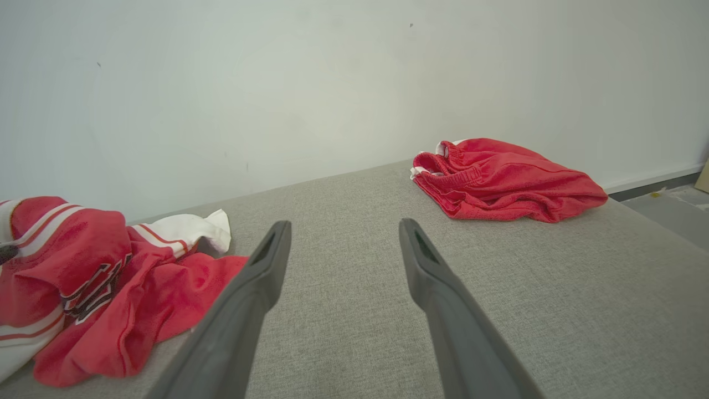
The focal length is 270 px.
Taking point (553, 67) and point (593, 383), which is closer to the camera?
point (593, 383)

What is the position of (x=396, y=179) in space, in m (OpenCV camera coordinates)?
(0.061, -0.059, 0.396)

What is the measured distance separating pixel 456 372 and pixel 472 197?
9.49 inches

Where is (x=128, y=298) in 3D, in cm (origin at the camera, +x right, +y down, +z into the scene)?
(-16.5, 5.8, 19.3)

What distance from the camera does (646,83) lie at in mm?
596

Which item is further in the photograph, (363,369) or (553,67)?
(553,67)

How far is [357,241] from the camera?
27.7 cm

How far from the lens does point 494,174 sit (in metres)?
0.27

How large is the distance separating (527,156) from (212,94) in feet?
1.76

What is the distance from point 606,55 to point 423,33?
1.371 ft

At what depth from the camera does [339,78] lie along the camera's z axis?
0.53 m

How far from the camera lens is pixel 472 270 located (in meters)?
0.22

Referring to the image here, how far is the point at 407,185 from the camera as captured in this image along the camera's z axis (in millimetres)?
367

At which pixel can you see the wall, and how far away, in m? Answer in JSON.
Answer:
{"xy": [221, 83], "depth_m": 0.507}

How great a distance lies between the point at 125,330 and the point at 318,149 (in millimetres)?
470

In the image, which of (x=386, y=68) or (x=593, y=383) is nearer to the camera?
(x=593, y=383)

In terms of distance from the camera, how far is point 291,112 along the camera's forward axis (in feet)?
1.79

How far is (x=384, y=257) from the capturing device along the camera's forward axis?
251 mm
